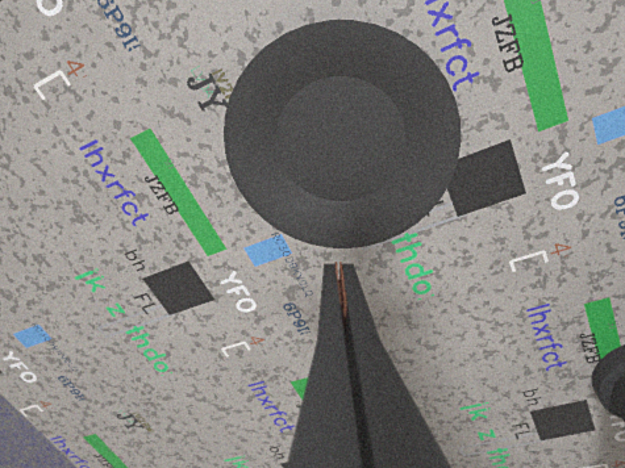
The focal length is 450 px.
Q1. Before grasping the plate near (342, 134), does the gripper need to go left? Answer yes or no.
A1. no

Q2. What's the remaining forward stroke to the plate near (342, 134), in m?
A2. 0.199 meters

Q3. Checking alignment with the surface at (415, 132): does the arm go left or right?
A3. right

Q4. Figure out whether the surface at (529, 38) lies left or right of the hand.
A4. right

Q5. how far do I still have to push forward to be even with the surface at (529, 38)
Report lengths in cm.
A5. 18.5 centimeters

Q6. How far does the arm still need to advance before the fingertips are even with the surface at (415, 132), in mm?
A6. 190 millimeters

